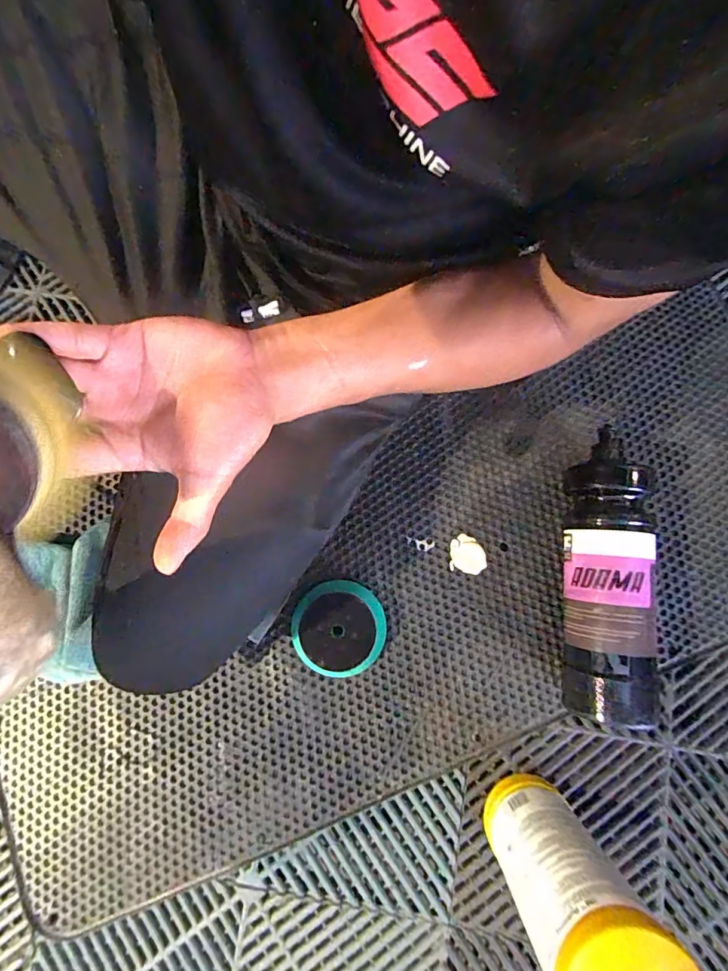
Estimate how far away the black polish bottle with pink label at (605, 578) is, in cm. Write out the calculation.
Opposite edges: (607, 427), (607, 728)
True span: about 29.6 cm
Span in the image = 728 - 427 = 301 px
Focal length: about 460 px
Depth = focal length * true span / span in the image = 460 * 29.6 / 301 = 45.2 cm
